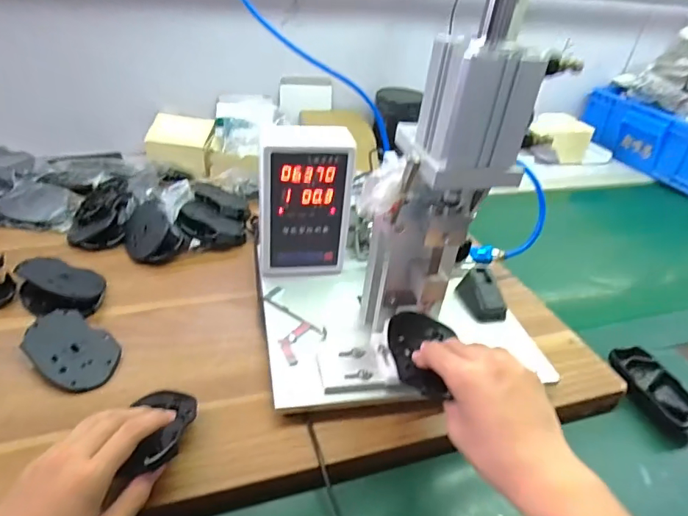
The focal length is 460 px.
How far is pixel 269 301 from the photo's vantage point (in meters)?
0.56

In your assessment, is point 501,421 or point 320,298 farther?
point 320,298

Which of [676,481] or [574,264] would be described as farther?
[574,264]

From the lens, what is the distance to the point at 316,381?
46.3 cm

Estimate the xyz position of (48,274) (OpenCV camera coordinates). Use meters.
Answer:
(-0.369, 0.021, 0.561)

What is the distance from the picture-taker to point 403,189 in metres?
0.40

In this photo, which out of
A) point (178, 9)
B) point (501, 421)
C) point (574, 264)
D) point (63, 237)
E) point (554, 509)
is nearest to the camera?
point (554, 509)

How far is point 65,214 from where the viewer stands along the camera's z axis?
69.4 cm

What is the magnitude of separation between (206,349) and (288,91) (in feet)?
2.30

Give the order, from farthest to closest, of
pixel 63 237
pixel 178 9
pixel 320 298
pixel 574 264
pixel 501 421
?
pixel 574 264 > pixel 178 9 > pixel 63 237 > pixel 320 298 > pixel 501 421

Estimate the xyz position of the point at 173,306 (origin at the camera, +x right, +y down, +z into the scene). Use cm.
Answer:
(-21.4, 6.1, 57.2)

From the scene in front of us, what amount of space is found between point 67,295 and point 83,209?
230 mm

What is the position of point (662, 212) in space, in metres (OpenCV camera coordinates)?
(0.756, -0.109, 1.149)

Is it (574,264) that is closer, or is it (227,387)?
(227,387)

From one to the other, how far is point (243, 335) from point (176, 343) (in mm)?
77

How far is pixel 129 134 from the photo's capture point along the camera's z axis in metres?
1.16

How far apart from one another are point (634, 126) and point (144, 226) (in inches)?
45.27

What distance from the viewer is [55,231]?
67.6 cm

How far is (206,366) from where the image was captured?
0.51m

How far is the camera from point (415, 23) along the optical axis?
102.7 cm

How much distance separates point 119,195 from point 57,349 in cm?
31.8

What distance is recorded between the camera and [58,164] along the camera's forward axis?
813 mm

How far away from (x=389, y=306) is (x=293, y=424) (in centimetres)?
15.3
